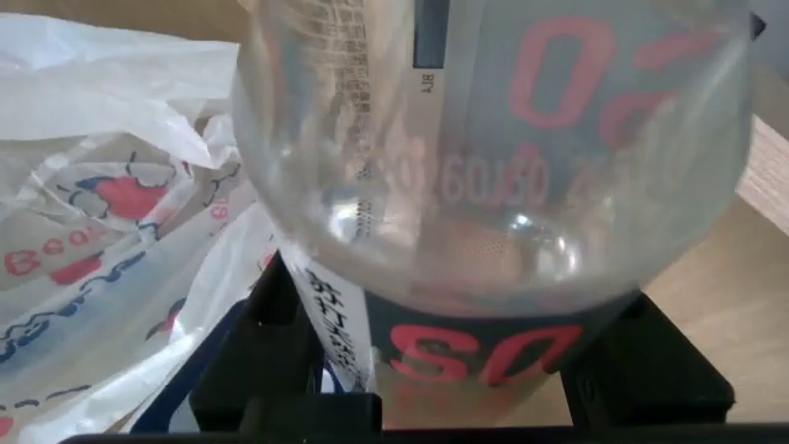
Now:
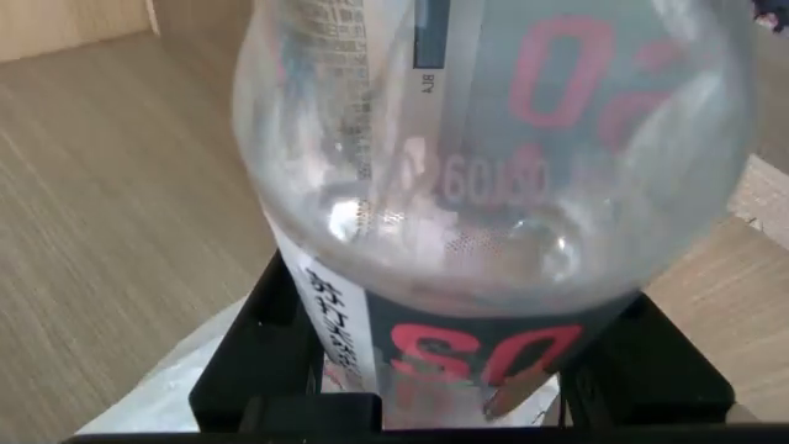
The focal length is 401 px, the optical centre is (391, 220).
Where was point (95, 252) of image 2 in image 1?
out of view
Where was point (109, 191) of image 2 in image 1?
out of view
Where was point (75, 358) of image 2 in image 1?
out of view
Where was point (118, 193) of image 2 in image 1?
out of view
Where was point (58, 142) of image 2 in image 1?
out of view
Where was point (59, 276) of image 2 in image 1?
out of view
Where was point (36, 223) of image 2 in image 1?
out of view
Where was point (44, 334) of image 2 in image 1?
out of view
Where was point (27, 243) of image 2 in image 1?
out of view
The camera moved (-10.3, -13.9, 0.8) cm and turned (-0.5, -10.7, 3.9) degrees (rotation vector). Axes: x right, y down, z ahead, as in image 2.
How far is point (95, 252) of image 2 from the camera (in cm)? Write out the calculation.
In image 1: out of view, so can't triangulate
Depth ≈ 33.3 cm
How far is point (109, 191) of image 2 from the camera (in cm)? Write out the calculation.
In image 1: out of view, so can't triangulate
Depth ≈ 36.9 cm
